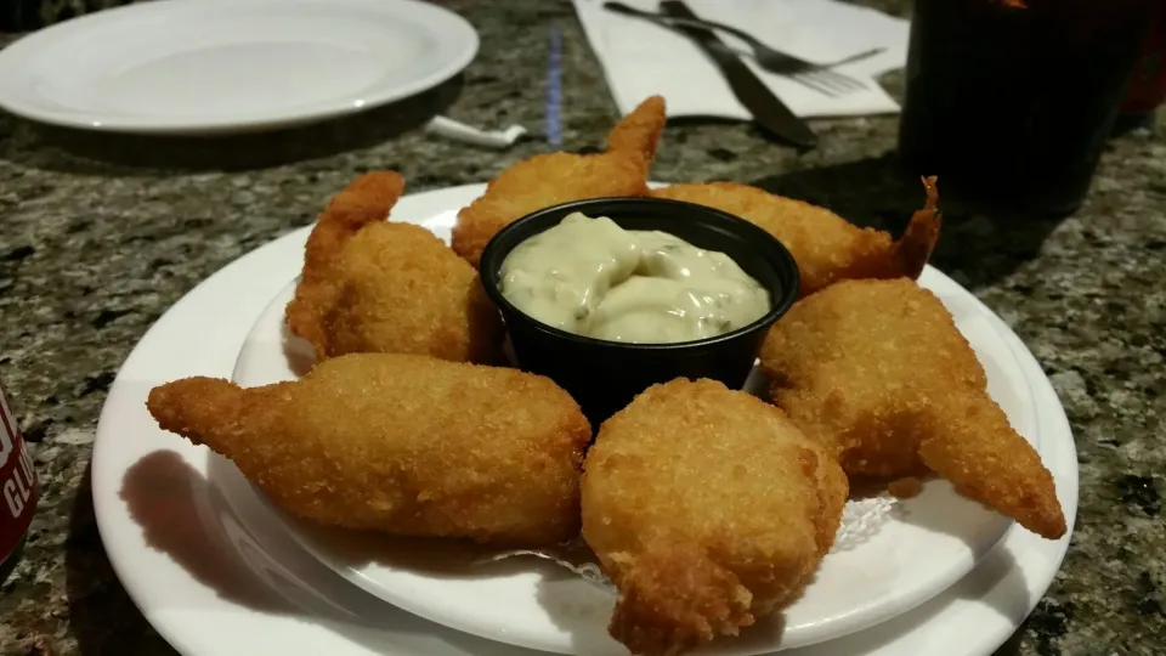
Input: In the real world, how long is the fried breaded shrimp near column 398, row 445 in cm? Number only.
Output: 8.9
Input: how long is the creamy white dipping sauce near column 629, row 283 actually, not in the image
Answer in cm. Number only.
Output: 6.3
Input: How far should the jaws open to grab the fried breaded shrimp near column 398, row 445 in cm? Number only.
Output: 3.7
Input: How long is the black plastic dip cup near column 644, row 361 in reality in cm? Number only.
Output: 6.8
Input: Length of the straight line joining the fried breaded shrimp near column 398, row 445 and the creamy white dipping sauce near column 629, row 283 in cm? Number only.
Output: 7.2
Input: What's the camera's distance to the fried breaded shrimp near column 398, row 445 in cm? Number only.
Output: 28.9
